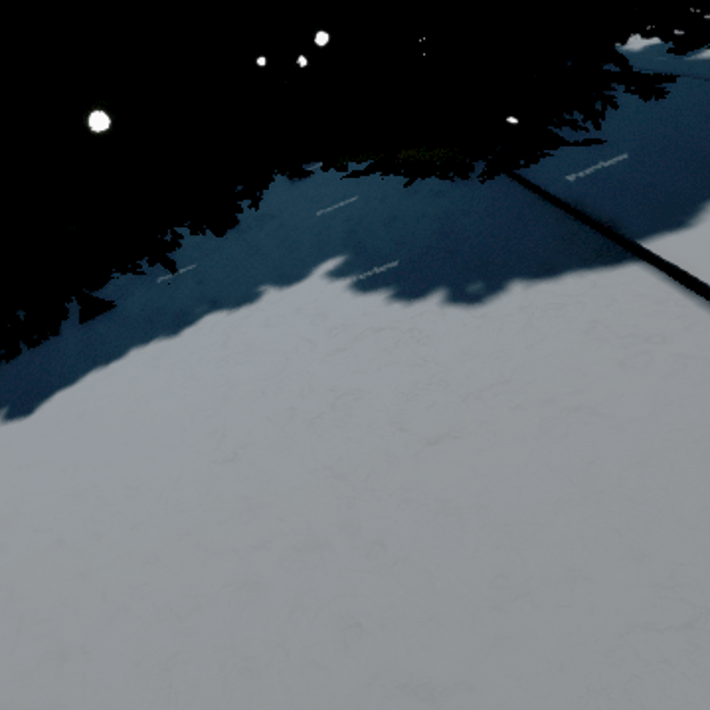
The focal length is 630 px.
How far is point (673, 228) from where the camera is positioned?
5.24 meters

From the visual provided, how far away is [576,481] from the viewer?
3779 mm

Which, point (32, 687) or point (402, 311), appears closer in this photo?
point (32, 687)

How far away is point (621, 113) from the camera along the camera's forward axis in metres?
7.60

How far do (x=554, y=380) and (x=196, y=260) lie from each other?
20.5 ft

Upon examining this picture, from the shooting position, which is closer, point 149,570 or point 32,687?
point 32,687

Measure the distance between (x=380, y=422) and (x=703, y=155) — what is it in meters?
4.05

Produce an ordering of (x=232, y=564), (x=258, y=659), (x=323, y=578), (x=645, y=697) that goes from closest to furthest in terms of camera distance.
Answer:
(x=645, y=697) → (x=258, y=659) → (x=323, y=578) → (x=232, y=564)

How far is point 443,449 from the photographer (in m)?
4.32

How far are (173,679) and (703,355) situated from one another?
368cm

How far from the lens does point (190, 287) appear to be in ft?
27.4

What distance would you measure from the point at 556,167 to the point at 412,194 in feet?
6.31

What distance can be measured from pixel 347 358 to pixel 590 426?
215cm

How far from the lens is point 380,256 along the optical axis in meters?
7.07

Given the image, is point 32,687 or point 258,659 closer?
point 258,659

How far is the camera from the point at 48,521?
514 centimetres

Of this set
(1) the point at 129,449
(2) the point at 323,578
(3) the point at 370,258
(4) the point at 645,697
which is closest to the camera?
(4) the point at 645,697

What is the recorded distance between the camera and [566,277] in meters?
5.45

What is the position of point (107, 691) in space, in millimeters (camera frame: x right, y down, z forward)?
(-1397, 1852, 3657)

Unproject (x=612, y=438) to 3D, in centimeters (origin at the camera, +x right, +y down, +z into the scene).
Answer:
(147, 45, 394)

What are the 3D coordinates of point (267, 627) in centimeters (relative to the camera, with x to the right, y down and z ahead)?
(-50, 148, 366)

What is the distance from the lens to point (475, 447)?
4.23m

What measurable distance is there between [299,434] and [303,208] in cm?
532
